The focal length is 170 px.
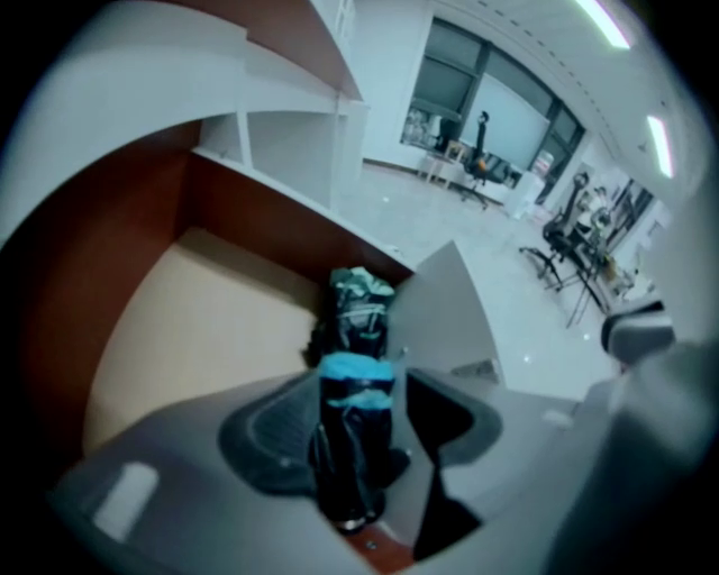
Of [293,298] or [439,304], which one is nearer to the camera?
[439,304]

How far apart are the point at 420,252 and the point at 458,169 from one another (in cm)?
207.8

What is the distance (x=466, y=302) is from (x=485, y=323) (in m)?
0.025

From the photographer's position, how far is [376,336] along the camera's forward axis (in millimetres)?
157

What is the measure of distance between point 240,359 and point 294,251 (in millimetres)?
128

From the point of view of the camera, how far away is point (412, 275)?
20.0cm

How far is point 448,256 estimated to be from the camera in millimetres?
162

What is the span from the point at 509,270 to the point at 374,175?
1756mm

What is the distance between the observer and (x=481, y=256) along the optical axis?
1201mm

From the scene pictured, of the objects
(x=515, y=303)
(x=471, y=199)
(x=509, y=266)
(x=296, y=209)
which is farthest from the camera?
(x=471, y=199)

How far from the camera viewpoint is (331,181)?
0.576m

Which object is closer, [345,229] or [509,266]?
[345,229]

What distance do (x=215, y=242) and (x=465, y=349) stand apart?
10.89 inches

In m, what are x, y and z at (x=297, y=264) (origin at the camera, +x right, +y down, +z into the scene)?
(-0.077, -0.030, 0.203)

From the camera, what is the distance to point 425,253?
3.480 ft

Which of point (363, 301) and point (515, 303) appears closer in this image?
point (363, 301)

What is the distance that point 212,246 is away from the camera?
0.160 metres

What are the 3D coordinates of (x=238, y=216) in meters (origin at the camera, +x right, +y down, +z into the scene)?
(-0.128, -0.077, 0.149)

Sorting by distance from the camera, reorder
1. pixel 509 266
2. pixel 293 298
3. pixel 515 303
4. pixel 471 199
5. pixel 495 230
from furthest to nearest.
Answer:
pixel 471 199
pixel 495 230
pixel 509 266
pixel 515 303
pixel 293 298

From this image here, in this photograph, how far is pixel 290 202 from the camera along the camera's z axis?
140mm

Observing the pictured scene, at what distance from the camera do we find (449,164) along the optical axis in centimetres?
193.9

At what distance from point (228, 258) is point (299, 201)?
0.112 meters

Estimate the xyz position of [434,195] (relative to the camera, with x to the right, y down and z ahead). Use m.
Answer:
(0.889, -1.102, 1.762)
